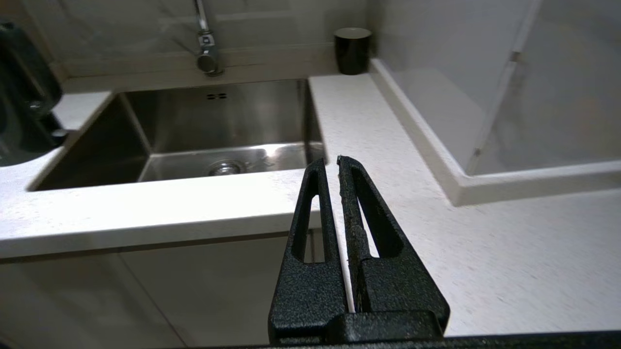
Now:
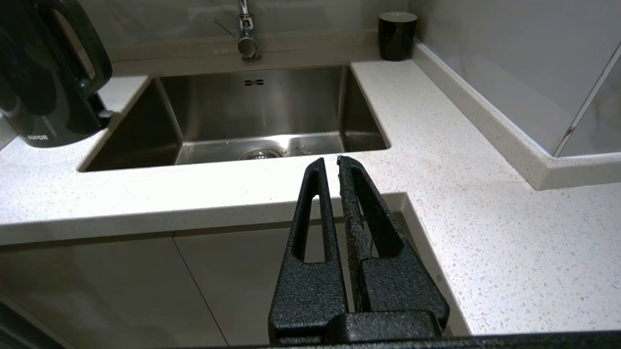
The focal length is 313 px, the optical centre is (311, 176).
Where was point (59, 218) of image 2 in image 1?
[0, 238]
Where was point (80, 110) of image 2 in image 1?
[33, 130]
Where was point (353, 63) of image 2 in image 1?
[311, 77]
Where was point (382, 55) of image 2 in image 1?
[339, 68]
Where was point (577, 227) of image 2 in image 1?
[482, 243]
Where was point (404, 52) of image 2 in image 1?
[360, 66]
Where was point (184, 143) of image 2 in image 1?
[152, 155]
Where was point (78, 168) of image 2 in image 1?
[28, 188]
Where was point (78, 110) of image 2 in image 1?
[31, 130]
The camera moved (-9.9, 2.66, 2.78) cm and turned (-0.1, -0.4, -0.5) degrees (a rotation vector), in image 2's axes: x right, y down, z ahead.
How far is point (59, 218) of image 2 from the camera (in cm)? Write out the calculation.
Same point in image 1: (0, 238)
Lens distortion: small
Corrected for the turn = (0, 238) rotated by (0.1, 0.4, 0.5) degrees = (4, 234)
Disparity in x = 4 - 59 = -55 px
Pixels from centre = 4 - 311 = -307 px
Depth = (focal length × move right - pixels from centre × move ahead) / disparity = (313 × (-9.9) - (-307) × 2.78) / (-55) = (-3098.7 - (-853.46)) / (-55) = -2245.24 / (-55) = 40.8 cm
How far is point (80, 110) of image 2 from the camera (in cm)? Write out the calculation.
Same point in image 1: (33, 130)
Lens distortion: small
Corrected for the turn = (33, 130) rotated by (0.1, 0.4, 0.5) degrees = (37, 127)
Disparity in x = 37 - 80 = -43 px
Pixels from centre = 37 - 311 = -274 px
Depth = (focal length × move right - pixels from centre × move ahead) / disparity = (313 × (-9.9) - (-274) × 2.78) / (-43) = (-3098.7 - (-761.72)) / (-43) = -2336.98 / (-43) = 54.3 cm
